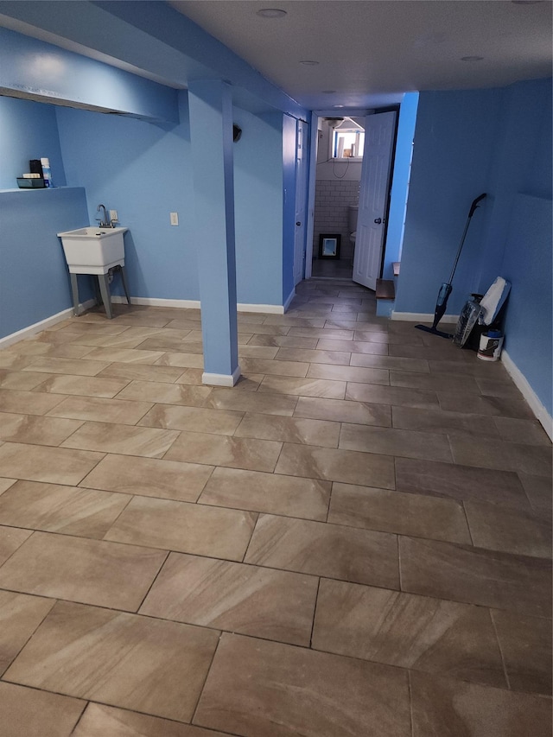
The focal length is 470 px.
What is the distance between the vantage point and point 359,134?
26.7 ft

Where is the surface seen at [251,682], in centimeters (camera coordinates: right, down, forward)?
(-9, 107, 161)

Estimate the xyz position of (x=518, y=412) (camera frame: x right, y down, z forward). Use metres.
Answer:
(1.70, 0.31, 3.34)

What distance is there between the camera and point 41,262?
184 inches

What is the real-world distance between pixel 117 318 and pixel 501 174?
411 centimetres

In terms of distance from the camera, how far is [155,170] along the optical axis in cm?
512

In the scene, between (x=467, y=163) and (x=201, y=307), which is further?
(x=467, y=163)

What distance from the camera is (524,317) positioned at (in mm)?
3754

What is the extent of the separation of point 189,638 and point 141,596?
29 centimetres

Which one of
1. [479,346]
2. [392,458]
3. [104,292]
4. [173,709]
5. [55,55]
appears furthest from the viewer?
[104,292]

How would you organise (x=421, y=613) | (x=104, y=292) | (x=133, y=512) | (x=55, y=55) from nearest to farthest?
(x=421, y=613)
(x=133, y=512)
(x=55, y=55)
(x=104, y=292)

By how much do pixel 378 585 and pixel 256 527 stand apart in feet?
2.04

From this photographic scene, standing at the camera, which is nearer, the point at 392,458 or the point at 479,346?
the point at 392,458

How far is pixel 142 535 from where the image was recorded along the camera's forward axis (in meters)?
2.24

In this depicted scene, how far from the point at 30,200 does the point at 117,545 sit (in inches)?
144

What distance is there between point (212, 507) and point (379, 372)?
2060 millimetres

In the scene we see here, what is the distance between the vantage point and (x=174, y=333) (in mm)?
4824

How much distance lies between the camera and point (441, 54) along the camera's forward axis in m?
2.89

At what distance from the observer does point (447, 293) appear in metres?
4.79

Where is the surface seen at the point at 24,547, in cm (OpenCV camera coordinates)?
(-114, 81, 216)

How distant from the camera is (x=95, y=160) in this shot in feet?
16.8

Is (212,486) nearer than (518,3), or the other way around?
(518,3)

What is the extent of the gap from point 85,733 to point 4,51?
365 centimetres
